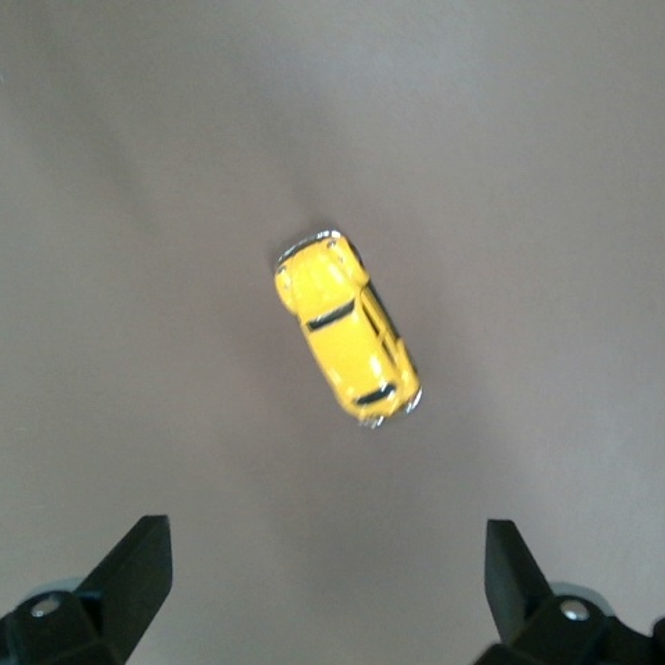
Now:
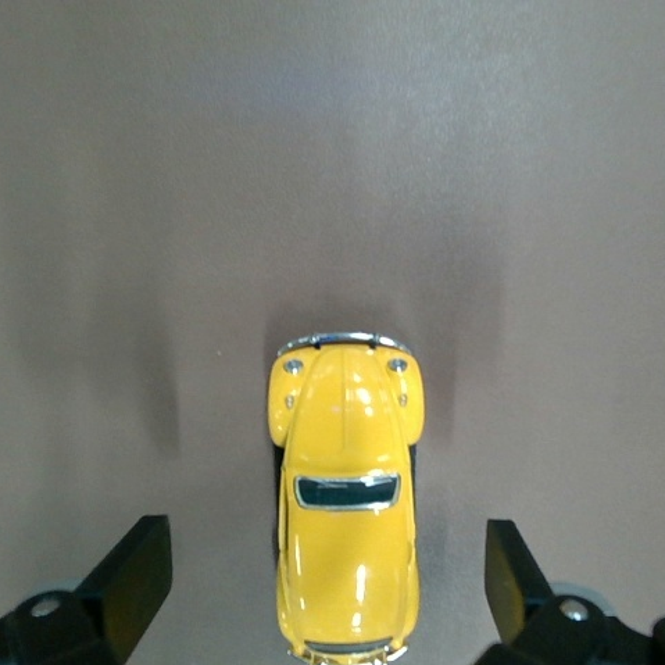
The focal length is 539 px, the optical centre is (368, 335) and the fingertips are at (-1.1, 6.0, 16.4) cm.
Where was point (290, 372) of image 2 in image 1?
[282, 272]
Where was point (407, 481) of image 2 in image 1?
[361, 299]
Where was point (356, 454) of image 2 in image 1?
[329, 298]
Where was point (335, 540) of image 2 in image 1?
[336, 344]
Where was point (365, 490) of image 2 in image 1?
[339, 312]
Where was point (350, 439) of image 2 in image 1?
[321, 288]
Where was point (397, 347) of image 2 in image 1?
[330, 235]
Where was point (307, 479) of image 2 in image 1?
[310, 318]
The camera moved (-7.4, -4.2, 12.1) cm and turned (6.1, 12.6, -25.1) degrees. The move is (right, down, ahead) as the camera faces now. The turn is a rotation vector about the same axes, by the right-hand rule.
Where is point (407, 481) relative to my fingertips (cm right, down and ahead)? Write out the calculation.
Match in image 1: (361, 299)
Lens distortion: small
Corrected for the turn = (361, 299) rotated by (-6.1, -12.6, 25.1) degrees = (248, 329)
Disparity in x = 248 - 407 = -159 px
Pixels from centre = 248 - 368 = -120 px
Depth = (focal length * move right - pixels from centre * move ahead) / disparity = (539 * (-7.4) - (-120) * 12.1) / (-159) = (-3988.6 - (-1452)) / (-159) = -2536.6 / (-159) = 16.0 cm
Right of the camera = (x - centre x) * depth / focal length = (407 - 368) * 16.0 / 539 = 1.2 cm
Down from the camera = (y - centre y) * depth / focal length = (481 - 335) * 16.0 / 539 = 4.3 cm
Offset = (right, down, depth) - fingertips = (1.2, 4.3, 16.0) - (-1.1, 6.0, 16.4) = (2.3, -1.7, -0.4) cm
Between the fingers? maybe
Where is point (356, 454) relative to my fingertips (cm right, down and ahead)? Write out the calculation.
Match in image 1: (329, 298)
Lens distortion: small
Corrected for the turn = (329, 298) rotated by (-6.1, -12.6, 25.1) degrees = (218, 314)
Disparity in y = 314 - 454 = -140 px
Pixels from centre = 314 - 335 = -21 px
Depth = (focal length * move down - pixels from centre * move ahead) / disparity = (539 * (-4.2) - (-21) * 12.1) / (-140) = (-2263.8 - (-254.1)) / (-140) = -2009.7 / (-140) = 14.4 cm
Right of the camera = (x - centre x) * depth / focal length = (356 - 368) * 14.4 / 539 = -0.3 cm
Down from the camera = (y - centre y) * depth / focal length = (454 - 335) * 14.4 / 539 = 3.2 cm
Offset = (right, down, depth) - fingertips = (-0.3, 3.2, 14.4) - (-1.1, 6.0, 16.4) = (0.8, -2.8, -2.0) cm
Between the fingers? no
